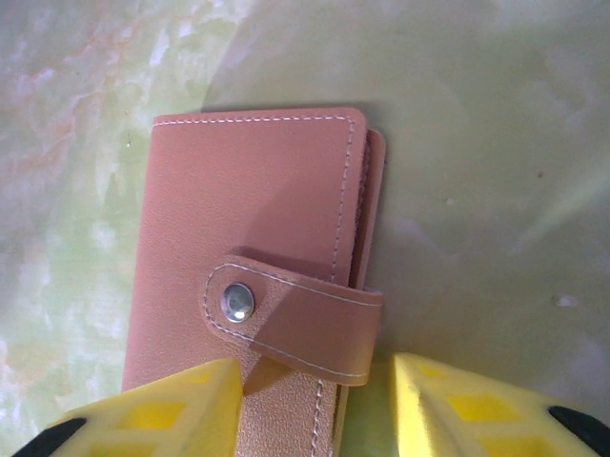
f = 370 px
| point [209, 178] camera range | 10.6 cm |
| depth of point [382, 205] | 9.9 cm |
| point [382, 205] ↔ point [73, 404] distance | 15.4 cm |
| depth margin point [73, 404] over point [493, 351] | 7.0 cm |
| camera-to-point [330, 419] distance | 8.6 cm |
